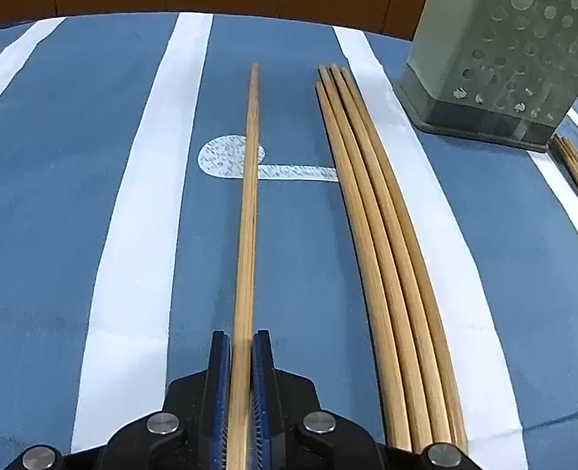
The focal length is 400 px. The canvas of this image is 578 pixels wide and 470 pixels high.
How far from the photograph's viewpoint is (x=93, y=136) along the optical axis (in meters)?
0.18

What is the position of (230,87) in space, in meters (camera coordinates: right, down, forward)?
(-0.033, -0.088, 0.228)

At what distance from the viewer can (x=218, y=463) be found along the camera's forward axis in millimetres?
67

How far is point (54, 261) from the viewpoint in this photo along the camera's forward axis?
0.13m

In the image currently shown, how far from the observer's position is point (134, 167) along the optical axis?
172 millimetres

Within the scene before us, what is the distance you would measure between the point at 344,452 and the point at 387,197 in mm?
133

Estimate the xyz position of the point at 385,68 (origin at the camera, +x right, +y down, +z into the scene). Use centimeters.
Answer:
(7.6, -12.6, 28.5)

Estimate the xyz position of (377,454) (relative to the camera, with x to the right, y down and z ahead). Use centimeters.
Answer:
(1.7, 4.0, 6.6)

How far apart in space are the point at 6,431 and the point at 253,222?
0.12 meters

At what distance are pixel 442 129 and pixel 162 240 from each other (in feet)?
0.60

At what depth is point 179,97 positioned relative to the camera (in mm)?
213

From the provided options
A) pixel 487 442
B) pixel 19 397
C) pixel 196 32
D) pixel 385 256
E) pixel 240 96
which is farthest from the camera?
pixel 196 32

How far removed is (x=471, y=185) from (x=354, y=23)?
1.28m

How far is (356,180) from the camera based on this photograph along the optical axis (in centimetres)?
18.7

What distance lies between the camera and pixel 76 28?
0.26 m

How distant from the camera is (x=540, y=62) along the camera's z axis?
0.20 meters

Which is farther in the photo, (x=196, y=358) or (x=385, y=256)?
(x=385, y=256)

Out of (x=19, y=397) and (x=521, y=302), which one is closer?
(x=19, y=397)

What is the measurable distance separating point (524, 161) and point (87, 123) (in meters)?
0.28

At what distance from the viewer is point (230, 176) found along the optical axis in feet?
0.58

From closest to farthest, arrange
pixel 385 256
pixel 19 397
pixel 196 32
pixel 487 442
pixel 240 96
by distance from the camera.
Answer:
pixel 19 397, pixel 487 442, pixel 385 256, pixel 240 96, pixel 196 32

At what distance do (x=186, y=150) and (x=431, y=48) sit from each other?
15.8 cm

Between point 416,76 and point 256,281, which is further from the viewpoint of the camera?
point 416,76
